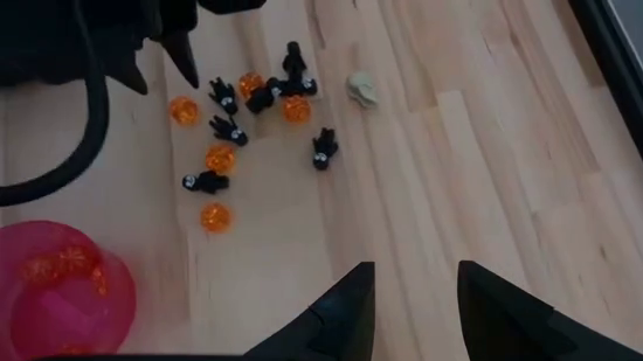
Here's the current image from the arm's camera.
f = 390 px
In the camera view, is neither 'the gripper is right of the orange Halloween decoration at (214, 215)' nor 'the orange Halloween decoration is left of the gripper' false?
Answer:
Yes
If you covered the half of the photo that doesn't show the orange Halloween decoration, which half would stay visible, left or right?
Answer:
Left
